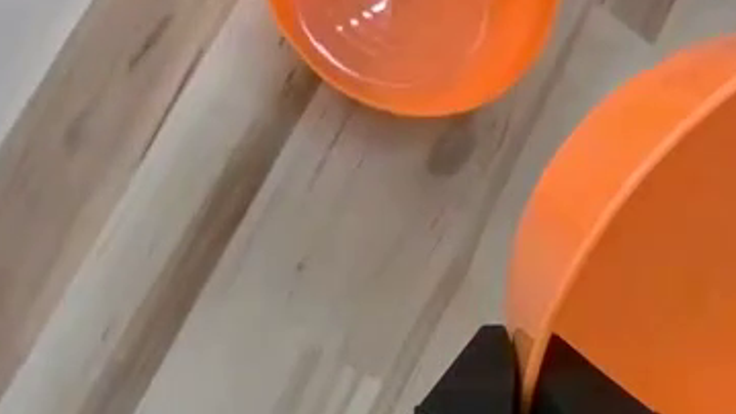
Operator: What's the camera depth reading for the point at column 365, row 138? Measure in mm. Answer in a sentence.
Robot: Along the camera's viewing axis, the point at column 365, row 138 is 299 millimetres out.
Operator: Quick one: the point at column 140, row 121 or the point at column 642, row 361, which is farther out from the camera? Answer in a sentence.
Robot: Of the two, the point at column 642, row 361 and the point at column 140, row 121, the farther is the point at column 140, row 121.
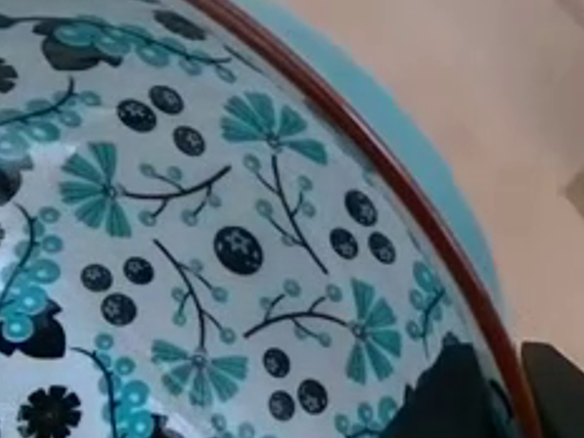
Operator: What's the camera depth reading for the bowl located at column 200, row 325? Measure in mm. Answer in a sentence.
Robot: Along the camera's viewing axis, the bowl located at column 200, row 325 is 144 millimetres out.
Operator: Quick one: the point at column 524, row 119 or the point at column 84, row 16, which is farther out from the camera? Answer in a sentence.
Robot: Of the two, the point at column 84, row 16 and the point at column 524, row 119, the farther is the point at column 524, row 119.
